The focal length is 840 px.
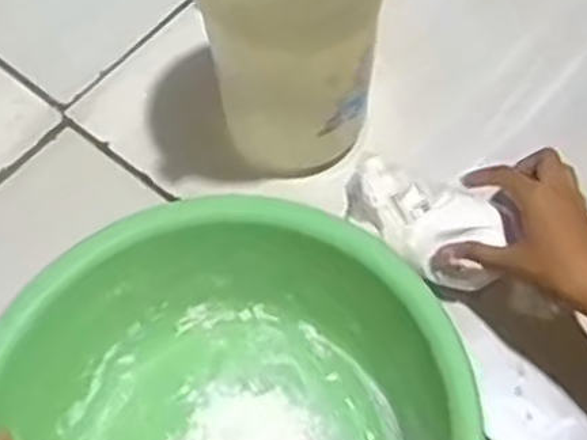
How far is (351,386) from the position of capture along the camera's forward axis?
60.6cm

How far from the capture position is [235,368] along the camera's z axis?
62.2 cm

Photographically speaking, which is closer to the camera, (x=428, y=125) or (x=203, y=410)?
(x=203, y=410)

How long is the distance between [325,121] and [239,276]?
4.98 inches

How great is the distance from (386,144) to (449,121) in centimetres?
6.2

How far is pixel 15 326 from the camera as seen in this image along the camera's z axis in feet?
1.799

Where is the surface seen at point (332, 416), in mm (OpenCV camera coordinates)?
(28, 135, 600)

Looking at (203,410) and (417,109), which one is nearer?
(203,410)

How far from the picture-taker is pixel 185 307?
61.7 cm

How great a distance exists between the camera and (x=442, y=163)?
2.542 feet

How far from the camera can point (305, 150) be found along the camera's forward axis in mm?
643

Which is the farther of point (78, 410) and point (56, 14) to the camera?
point (56, 14)

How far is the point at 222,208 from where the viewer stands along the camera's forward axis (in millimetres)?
579

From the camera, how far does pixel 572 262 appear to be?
53.2 cm

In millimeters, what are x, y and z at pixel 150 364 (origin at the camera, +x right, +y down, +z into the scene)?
(-100, 102, 624)

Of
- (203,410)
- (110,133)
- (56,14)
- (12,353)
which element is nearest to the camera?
(12,353)

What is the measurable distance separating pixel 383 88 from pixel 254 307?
25.8 cm

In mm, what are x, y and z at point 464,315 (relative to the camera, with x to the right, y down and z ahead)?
(127, 71, 627)

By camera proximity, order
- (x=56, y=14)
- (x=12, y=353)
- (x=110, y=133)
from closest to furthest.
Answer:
(x=12, y=353)
(x=110, y=133)
(x=56, y=14)

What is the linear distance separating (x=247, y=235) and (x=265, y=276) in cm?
3.7

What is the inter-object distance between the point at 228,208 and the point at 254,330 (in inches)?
4.08

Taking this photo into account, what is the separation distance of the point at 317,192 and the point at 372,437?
0.192 meters

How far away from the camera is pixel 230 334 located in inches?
24.79
